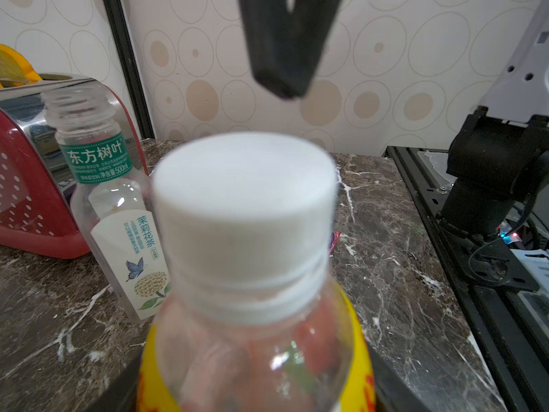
so is the bottle located at [111, 199] left of the tool tip or what
Write 1 for yes and 0 for no.
1
how far sideways is the yellow-red label located at [358, 395] from the tool tip
Answer in cm. Digits only. Positive means left.
-2.8
Give the end-effector-frame move to the green label located at [99, 162], all three parts. Answer in cm. Digits only. Positive means left and up and forward.
11.0, 4.0, 9.5
how far ahead of the gripper tips is the bottle located at [111, 199] along its axis
Answer in cm. Digits only.
9.3
